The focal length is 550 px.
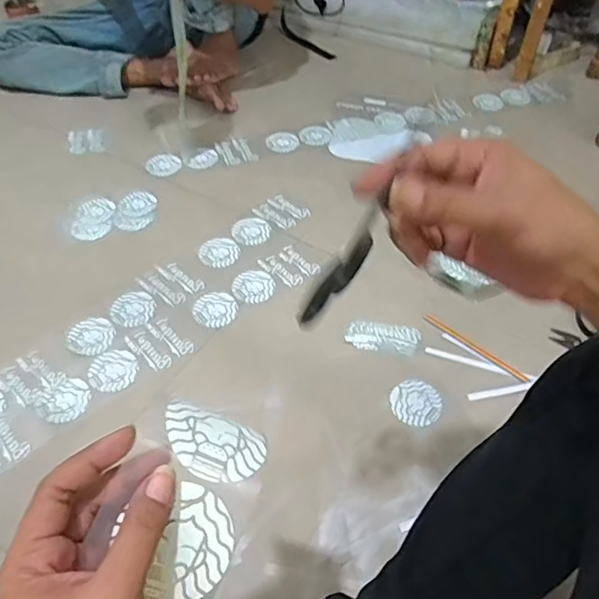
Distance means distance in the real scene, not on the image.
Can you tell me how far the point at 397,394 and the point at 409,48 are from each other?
933mm

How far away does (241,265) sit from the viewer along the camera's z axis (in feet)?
2.931

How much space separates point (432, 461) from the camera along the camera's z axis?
0.679 m

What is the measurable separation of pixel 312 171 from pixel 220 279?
300 millimetres

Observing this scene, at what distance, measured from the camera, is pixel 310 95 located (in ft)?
3.923

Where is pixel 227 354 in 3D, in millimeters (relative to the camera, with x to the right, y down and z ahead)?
(-101, 77, 770)

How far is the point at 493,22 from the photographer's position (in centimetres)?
118.9

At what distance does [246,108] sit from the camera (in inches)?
46.52

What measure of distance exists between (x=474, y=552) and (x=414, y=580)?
5.8 cm

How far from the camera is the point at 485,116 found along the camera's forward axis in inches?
46.73

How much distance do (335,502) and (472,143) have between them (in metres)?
0.458

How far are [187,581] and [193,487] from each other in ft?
0.170

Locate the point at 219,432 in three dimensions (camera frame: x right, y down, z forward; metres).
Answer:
(-0.051, 0.084, 0.346)

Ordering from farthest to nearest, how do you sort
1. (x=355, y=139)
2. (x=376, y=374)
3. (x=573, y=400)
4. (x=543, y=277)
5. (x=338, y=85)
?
(x=338, y=85), (x=355, y=139), (x=376, y=374), (x=573, y=400), (x=543, y=277)

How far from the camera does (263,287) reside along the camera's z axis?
0.857 meters

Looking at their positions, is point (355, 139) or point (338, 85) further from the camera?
point (338, 85)

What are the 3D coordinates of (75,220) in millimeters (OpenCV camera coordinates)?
(-388, -138, 947)

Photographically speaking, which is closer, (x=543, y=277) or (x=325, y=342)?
(x=543, y=277)

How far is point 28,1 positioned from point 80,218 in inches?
32.27

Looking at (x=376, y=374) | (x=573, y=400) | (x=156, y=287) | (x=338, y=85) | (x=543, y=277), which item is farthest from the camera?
(x=338, y=85)

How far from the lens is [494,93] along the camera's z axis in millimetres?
1220

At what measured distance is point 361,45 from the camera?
1346 mm

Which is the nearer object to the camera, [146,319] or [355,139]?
[146,319]
